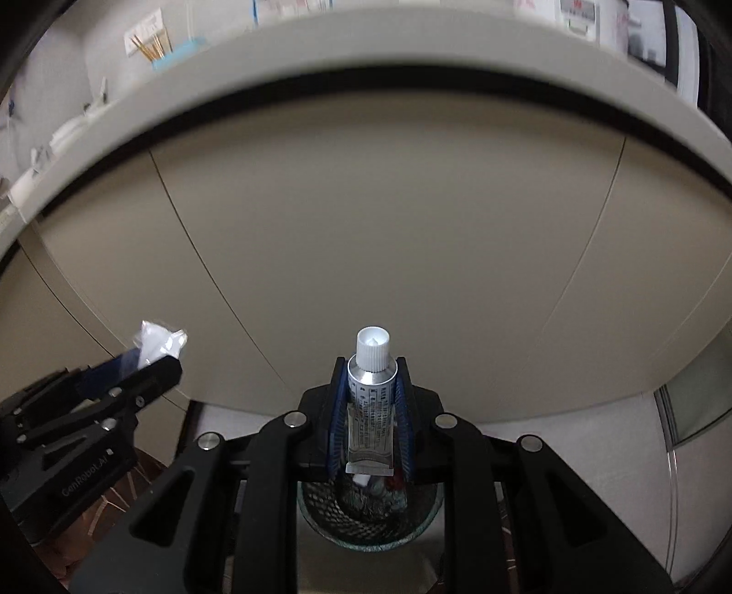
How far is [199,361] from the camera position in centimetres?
46.4

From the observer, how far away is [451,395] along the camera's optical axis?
475 mm

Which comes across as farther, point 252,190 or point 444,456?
point 252,190

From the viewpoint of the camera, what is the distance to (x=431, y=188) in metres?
0.189

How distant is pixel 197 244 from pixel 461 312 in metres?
0.286

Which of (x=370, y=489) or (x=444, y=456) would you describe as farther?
(x=370, y=489)

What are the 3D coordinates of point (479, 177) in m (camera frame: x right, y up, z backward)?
(0.075, 0.085, -0.177)

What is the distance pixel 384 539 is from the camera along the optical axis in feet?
1.255

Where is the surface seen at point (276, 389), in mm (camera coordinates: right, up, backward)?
(-194, -183, -518)

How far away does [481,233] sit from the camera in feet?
0.702

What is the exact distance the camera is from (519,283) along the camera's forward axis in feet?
0.827

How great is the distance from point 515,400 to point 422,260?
438mm

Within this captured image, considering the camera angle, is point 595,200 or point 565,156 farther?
point 595,200

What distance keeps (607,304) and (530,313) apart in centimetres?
11.9

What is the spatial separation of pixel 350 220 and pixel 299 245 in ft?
0.177

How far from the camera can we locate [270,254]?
9.73 inches

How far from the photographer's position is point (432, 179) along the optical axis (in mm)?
183

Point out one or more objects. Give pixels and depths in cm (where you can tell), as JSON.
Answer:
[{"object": "black wire-mesh basket", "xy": [320, 516]}, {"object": "white ribbed cap", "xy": [373, 352], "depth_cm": 10.0}]
